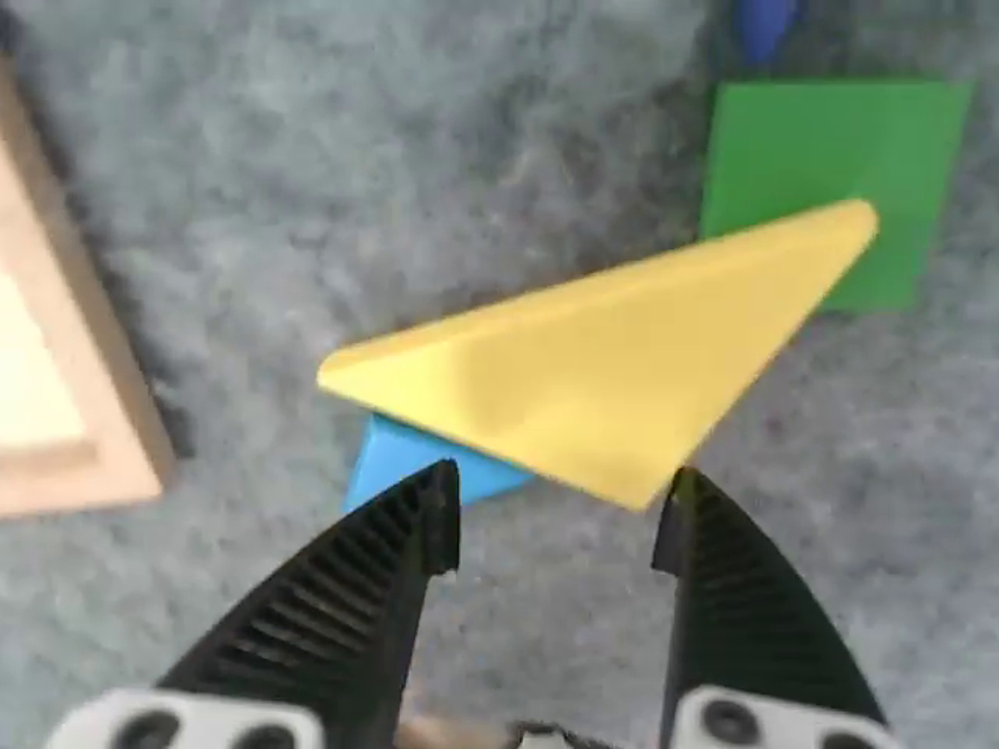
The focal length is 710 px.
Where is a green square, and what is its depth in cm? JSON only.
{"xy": [837, 170], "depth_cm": 10.8}
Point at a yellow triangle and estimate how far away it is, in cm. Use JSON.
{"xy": [611, 367], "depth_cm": 12.0}
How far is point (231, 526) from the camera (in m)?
0.16
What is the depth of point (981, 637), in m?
0.17
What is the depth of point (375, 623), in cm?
9.0
